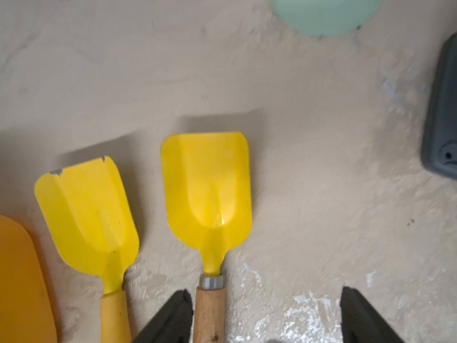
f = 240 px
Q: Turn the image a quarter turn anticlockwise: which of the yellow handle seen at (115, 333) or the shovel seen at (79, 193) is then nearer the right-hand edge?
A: the yellow handle
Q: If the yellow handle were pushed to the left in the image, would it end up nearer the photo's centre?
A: no
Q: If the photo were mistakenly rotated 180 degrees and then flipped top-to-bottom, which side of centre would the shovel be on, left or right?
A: right
